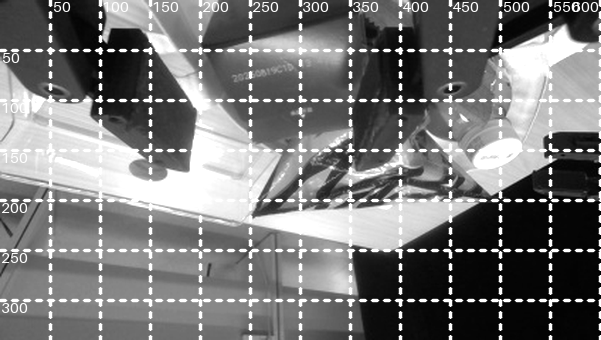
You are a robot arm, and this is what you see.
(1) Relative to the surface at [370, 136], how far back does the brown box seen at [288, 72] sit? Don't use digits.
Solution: three centimetres
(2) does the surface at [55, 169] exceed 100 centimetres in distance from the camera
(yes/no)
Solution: no
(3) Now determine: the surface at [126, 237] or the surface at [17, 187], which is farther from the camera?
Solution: the surface at [126, 237]
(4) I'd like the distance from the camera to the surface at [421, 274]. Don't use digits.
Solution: one hundred forty-seven centimetres
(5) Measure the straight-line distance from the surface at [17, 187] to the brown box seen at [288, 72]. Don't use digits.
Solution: one hundred eighty-three centimetres
